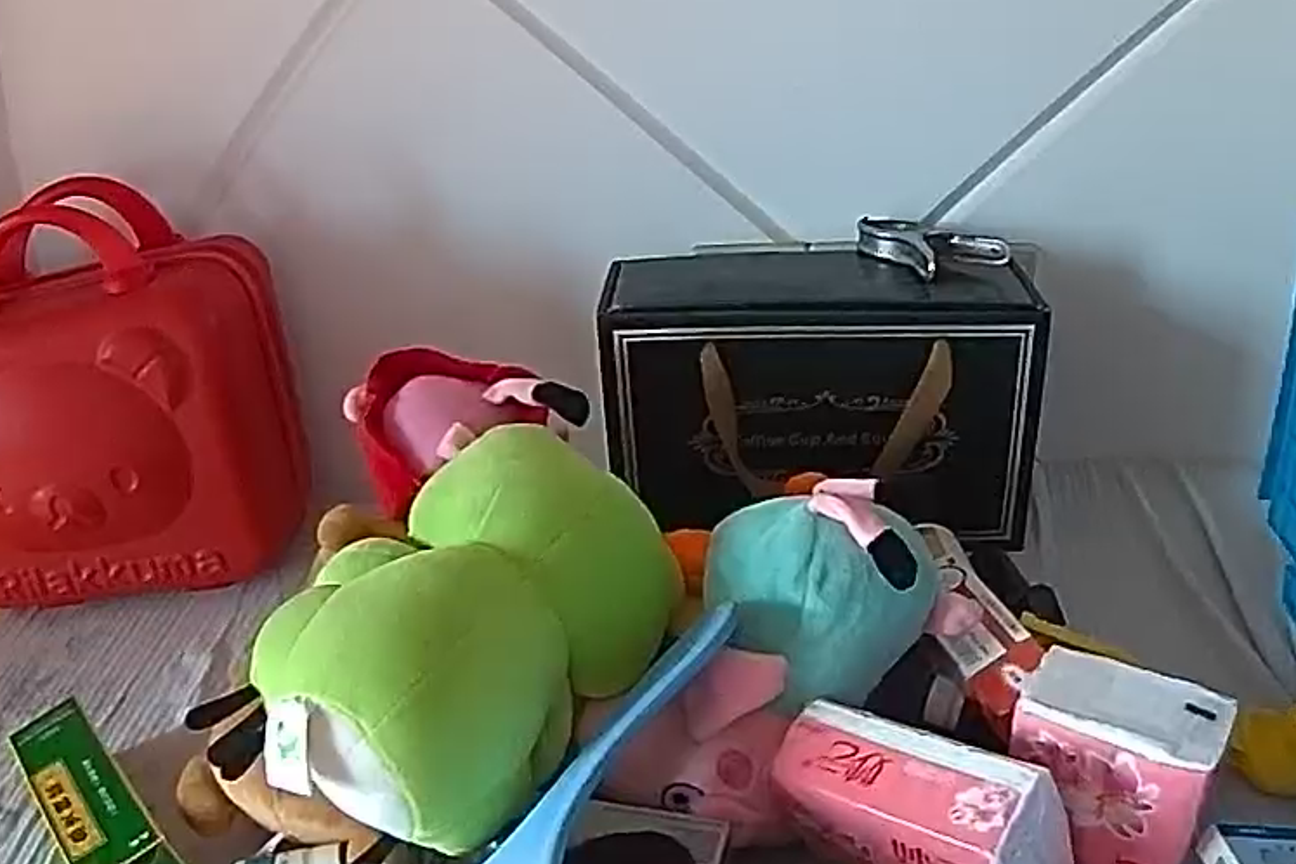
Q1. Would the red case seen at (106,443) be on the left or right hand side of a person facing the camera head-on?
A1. right

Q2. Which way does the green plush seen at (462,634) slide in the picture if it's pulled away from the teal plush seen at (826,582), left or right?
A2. left

